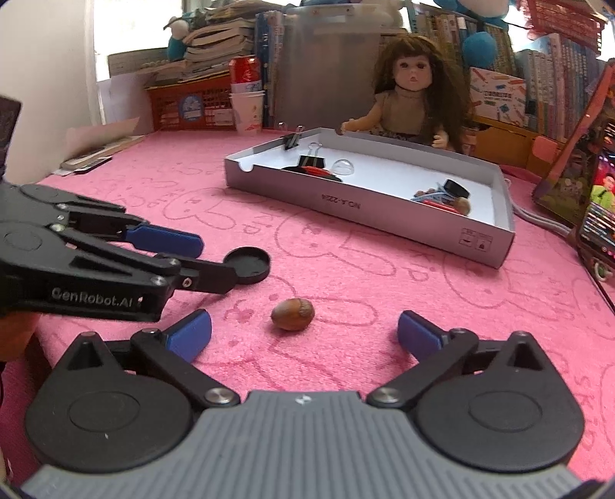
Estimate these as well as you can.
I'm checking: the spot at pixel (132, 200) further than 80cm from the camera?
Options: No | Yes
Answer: No
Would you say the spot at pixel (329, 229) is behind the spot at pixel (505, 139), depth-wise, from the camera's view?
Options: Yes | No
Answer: No
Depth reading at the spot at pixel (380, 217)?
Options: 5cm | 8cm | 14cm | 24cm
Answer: 24cm
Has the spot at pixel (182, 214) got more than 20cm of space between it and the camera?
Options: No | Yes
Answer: Yes
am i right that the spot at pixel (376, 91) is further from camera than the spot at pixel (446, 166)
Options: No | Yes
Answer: Yes
